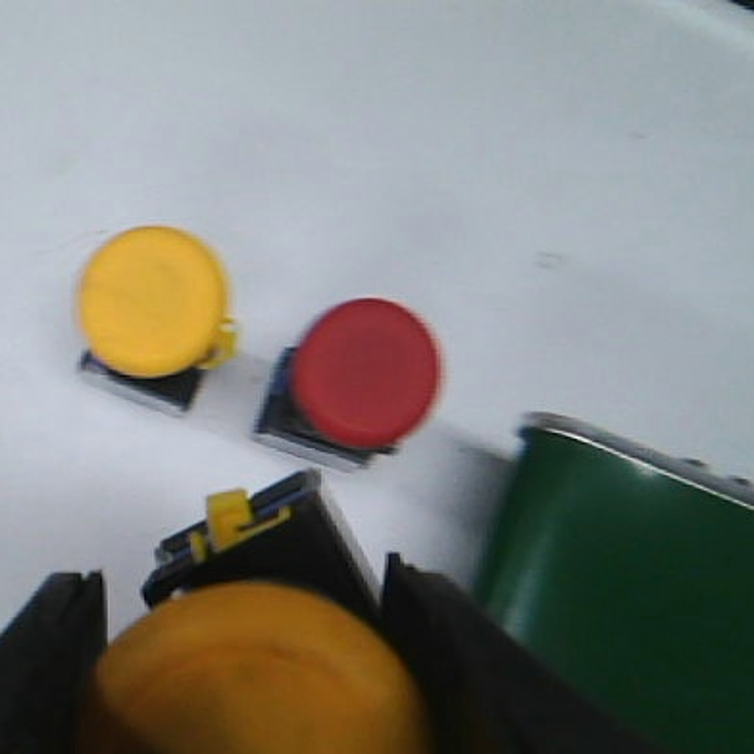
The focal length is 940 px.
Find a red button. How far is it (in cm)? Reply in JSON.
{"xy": [364, 366], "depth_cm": 23.4}
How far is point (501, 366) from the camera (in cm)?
31.5
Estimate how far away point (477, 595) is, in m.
0.242
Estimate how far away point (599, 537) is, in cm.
23.9
